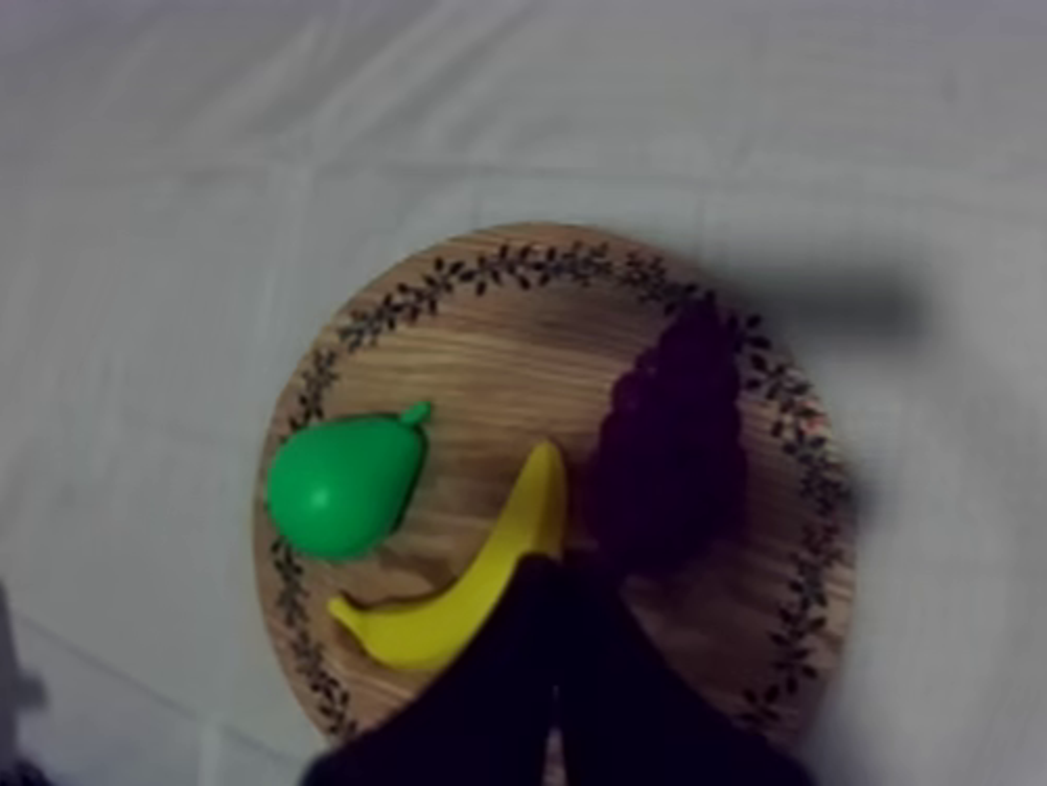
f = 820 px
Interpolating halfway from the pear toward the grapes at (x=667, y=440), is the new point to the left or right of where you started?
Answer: right
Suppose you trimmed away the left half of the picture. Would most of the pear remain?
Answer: no
